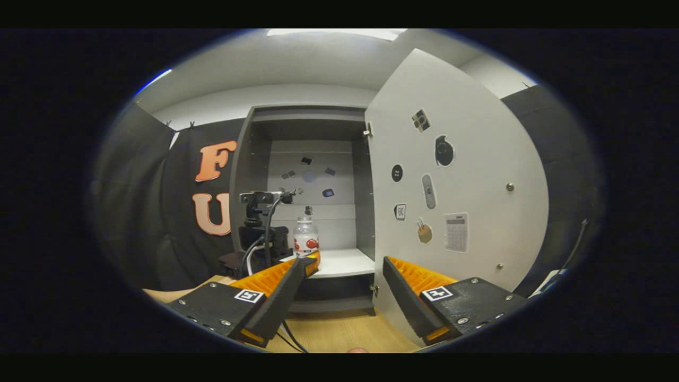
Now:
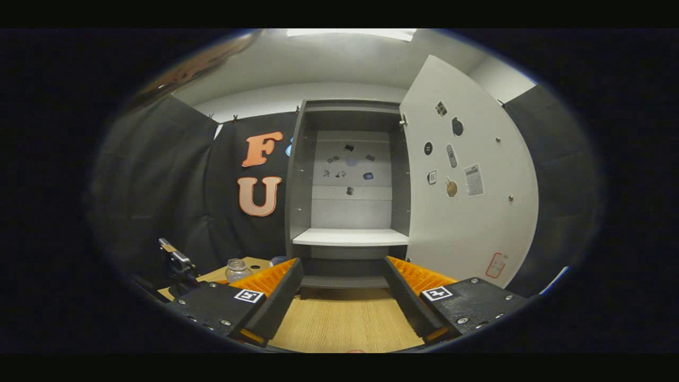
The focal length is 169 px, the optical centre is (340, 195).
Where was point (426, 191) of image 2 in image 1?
[392, 224]
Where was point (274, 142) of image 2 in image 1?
[228, 153]
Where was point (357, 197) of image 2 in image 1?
[316, 217]
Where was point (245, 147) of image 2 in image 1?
[199, 159]
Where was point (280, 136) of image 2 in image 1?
[234, 145]
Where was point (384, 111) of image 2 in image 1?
[346, 119]
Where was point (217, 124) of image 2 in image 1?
[174, 132]
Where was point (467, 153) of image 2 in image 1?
[453, 194]
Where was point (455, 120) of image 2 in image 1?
[441, 140]
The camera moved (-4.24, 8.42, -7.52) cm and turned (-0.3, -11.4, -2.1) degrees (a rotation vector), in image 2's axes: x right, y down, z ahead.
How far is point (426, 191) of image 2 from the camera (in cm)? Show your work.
Match in image 1: (392, 224)
Lens distortion: too large to triangulate
Depth: about 38.2 cm
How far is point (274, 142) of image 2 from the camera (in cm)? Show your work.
Match in image 1: (228, 153)
Lens distortion: too large to triangulate
Depth: about 94.6 cm
